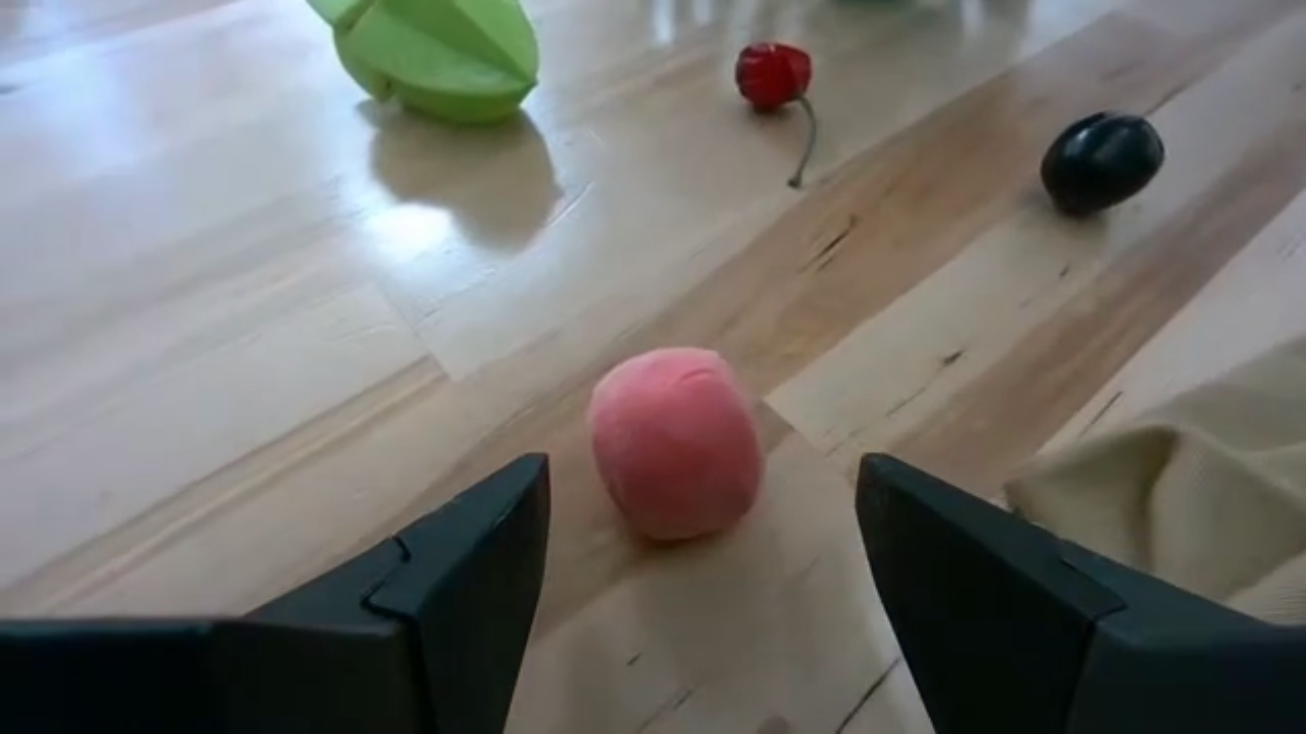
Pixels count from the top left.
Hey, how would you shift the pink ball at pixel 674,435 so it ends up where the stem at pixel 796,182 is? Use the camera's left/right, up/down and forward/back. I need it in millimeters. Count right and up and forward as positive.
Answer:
(36, 63, 81)
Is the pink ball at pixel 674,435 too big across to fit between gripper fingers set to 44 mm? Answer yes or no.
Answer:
No.
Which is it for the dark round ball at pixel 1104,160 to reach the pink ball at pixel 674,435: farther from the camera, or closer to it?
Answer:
closer
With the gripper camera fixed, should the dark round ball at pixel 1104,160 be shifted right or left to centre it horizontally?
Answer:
left
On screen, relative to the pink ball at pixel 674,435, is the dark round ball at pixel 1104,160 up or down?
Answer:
up
